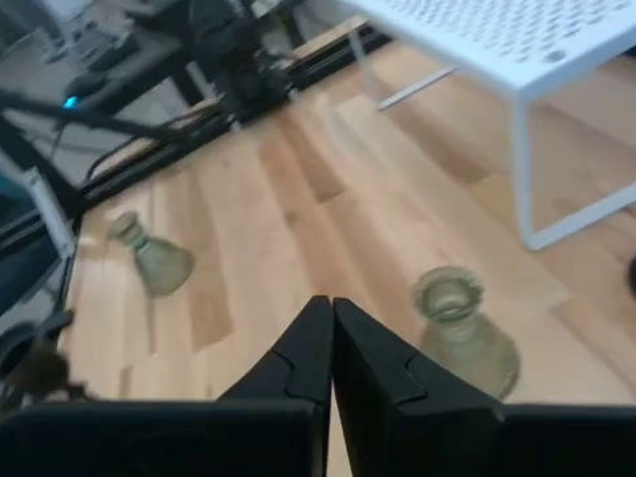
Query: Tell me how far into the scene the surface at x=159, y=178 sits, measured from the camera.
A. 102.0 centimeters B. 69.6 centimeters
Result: B
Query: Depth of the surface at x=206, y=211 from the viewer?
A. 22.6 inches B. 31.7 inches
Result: A
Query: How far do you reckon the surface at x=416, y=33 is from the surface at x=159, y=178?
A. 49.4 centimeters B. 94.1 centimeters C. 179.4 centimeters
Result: A
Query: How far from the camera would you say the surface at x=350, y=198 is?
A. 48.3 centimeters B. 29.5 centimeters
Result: A
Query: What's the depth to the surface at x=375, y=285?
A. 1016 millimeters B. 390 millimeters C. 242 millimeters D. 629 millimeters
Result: B
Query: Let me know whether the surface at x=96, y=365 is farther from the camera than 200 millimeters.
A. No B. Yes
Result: B
